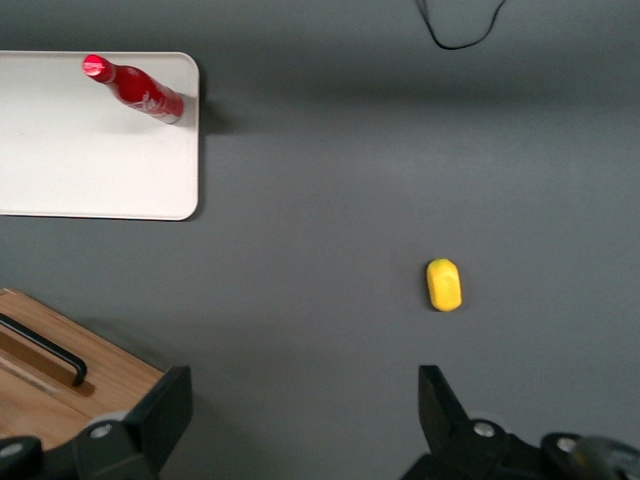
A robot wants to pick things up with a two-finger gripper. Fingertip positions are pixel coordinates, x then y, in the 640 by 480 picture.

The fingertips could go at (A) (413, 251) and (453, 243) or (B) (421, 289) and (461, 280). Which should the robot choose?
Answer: B

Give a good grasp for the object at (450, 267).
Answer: [[421, 286], [461, 280]]

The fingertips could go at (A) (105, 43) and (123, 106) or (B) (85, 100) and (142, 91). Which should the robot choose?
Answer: A

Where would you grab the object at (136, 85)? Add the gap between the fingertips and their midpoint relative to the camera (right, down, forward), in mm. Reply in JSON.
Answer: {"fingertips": [[108, 98], [126, 61]], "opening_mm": 50, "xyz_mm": [-253, -196, 466]}

